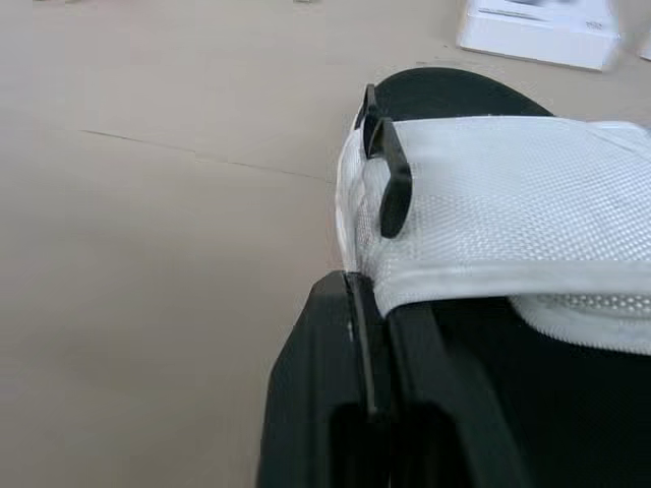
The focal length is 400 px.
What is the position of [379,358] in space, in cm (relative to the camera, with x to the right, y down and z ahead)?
(0.8, 1.8, 6.2)

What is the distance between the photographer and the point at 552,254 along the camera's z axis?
7.7 centimetres

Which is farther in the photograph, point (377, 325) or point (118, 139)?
point (118, 139)

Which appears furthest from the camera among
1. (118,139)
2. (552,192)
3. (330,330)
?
(118,139)

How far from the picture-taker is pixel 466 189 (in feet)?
0.304

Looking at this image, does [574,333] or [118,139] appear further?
[118,139]

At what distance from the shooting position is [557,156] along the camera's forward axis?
109 millimetres

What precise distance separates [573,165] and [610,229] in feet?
0.094

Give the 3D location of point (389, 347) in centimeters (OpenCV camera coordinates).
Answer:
(1.0, 1.6, 6.3)

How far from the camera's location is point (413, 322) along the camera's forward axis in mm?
64

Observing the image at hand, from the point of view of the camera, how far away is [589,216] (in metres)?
0.087

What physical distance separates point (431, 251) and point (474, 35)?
26.3cm

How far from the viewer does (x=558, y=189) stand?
0.093 m

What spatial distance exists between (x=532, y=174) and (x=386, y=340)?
6.4 centimetres

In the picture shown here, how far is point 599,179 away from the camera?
10.0cm

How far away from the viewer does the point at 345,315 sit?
65mm

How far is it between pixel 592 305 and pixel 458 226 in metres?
0.030

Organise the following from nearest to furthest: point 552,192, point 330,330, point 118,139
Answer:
point 330,330, point 552,192, point 118,139

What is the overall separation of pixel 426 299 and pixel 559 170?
0.200 ft

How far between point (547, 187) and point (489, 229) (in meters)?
0.025

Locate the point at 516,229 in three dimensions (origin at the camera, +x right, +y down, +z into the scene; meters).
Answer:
(0.039, -0.003, 0.081)

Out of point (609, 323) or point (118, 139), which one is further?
point (118, 139)

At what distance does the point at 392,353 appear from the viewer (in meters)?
0.062
